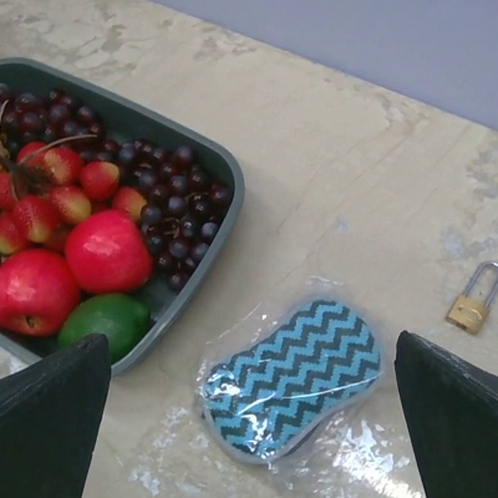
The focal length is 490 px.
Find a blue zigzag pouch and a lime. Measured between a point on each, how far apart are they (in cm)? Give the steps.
Blue zigzag pouch: at (316, 365), depth ≈ 38.4 cm
Lime: at (115, 315), depth ≈ 40.5 cm
Offset in the image plane ≈ 16.8 cm
Depth offset = 40.5 − 38.4 = 2.1 cm
Straight-line distance = √(offset in the image plane² + depth offset²) = √(16.8² + 2.1²) = 16.9 cm
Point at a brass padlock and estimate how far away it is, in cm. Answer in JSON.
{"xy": [468, 311], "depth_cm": 43.6}
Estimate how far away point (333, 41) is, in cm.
53.6
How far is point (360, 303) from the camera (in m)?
0.46
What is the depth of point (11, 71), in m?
0.53
